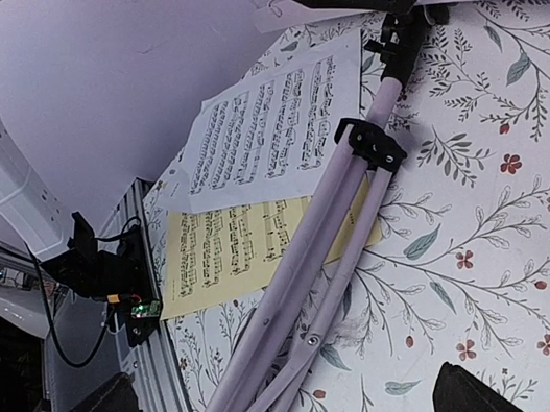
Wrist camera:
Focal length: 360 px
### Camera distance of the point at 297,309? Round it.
~26 centimeters

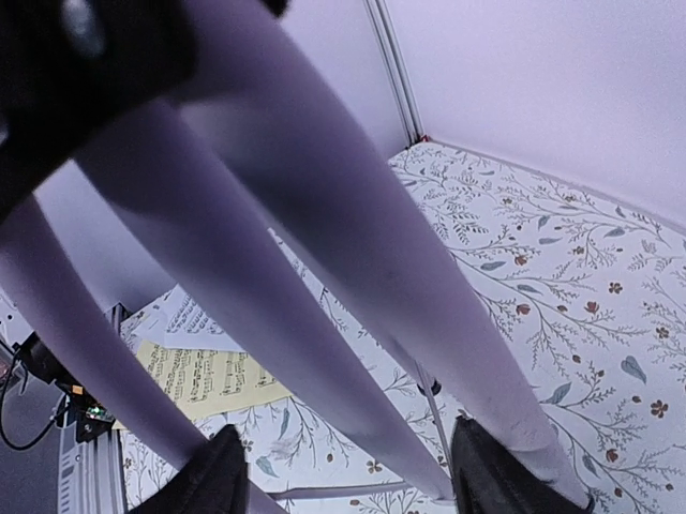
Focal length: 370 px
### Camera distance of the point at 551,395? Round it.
~26 centimeters

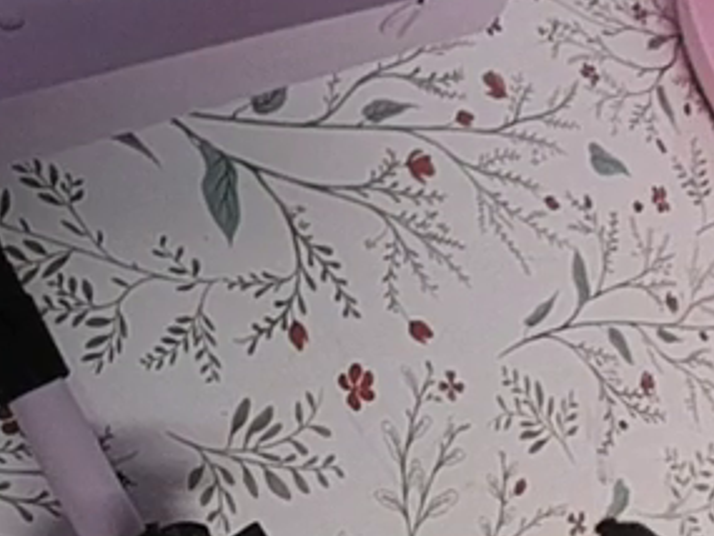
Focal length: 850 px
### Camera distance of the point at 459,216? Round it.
~38 centimeters

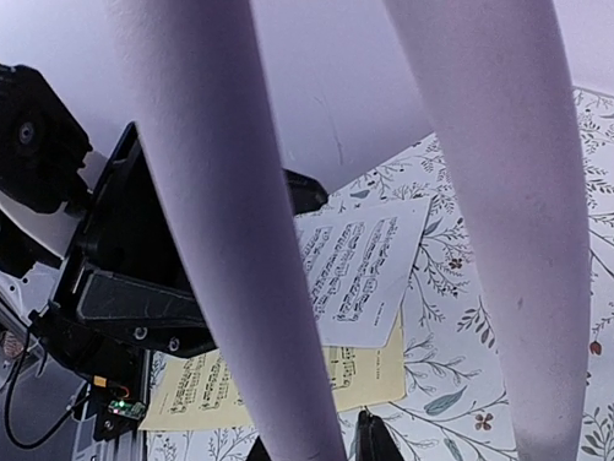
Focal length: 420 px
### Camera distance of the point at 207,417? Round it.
~38 centimeters

